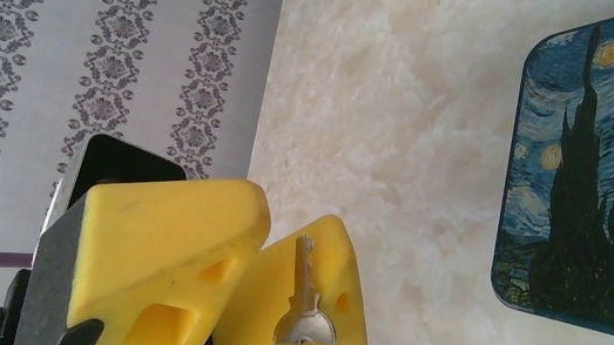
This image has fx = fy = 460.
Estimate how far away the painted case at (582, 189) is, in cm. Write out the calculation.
Actual size ≈ 12.7 cm
Opposite edges: (582, 27), (582, 325)
Apparent size = 325 − 27 = 298 px
Depth = focal length × actual size / apparent size = 460 × 12.7 / 298 = 19.6 cm
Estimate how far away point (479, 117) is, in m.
0.334
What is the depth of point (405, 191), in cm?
38.3
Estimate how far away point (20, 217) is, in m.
0.573
